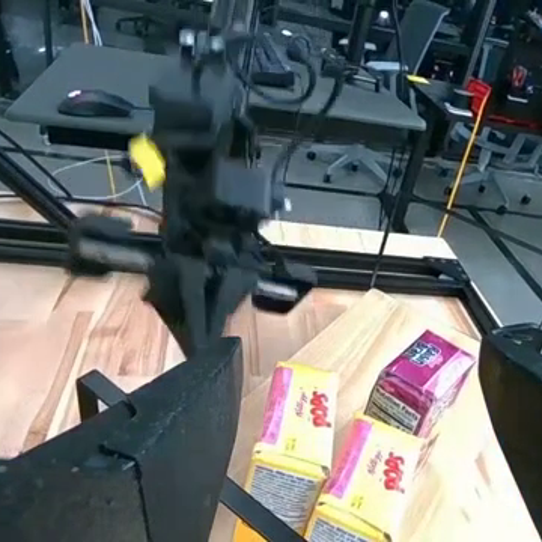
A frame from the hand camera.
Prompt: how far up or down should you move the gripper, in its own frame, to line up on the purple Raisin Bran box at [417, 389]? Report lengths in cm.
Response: 11.9 centimetres down

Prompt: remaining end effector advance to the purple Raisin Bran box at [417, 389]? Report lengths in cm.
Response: 16.3 centimetres

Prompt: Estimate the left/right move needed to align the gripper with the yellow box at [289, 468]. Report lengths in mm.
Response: 27 millimetres left

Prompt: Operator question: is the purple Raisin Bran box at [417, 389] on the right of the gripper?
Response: yes

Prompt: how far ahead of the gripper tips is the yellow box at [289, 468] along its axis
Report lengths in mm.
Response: 101 millimetres

